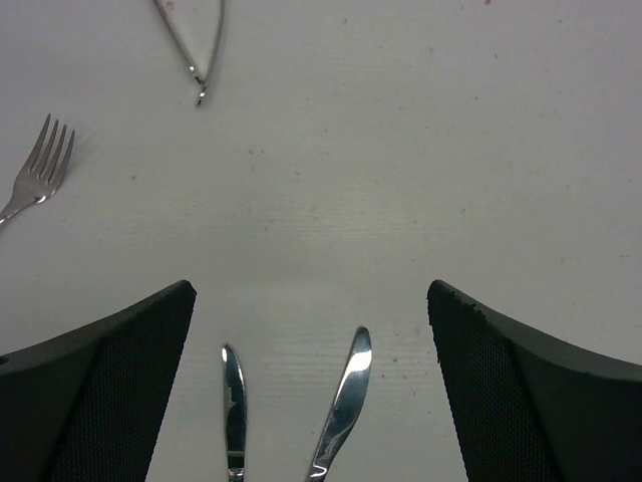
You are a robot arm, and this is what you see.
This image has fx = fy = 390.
Is the fork near (38, 180) beyond where the jaws end up after a 9 centimeters advance along their pointing direction?
yes

Could you tell me how far to the left or right the knife near (353, 386) is from the fingers? (in centimetres)
right 2.9 centimeters

Estimate how far the fork near (38, 180) sits to the left or right of the gripper tips. (in centimetres)
left 19.2 centimeters

Along the viewing direction, how far away is the knife near (353, 386)? (in centimetres)
30.3 centimeters

